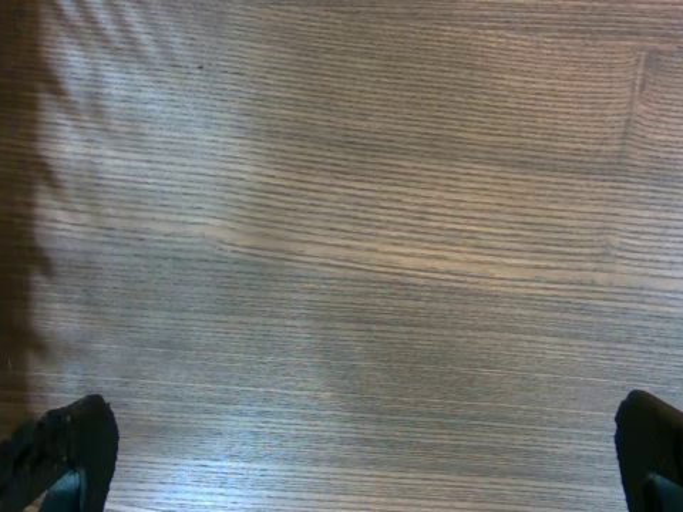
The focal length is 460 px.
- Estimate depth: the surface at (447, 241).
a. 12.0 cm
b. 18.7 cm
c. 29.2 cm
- b
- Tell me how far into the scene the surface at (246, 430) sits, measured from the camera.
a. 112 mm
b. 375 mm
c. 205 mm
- c
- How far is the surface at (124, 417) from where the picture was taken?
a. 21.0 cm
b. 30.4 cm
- a
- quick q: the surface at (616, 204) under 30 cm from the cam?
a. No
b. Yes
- b
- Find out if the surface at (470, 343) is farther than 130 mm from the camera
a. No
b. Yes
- b
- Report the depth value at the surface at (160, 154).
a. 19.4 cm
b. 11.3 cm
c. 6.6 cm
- a
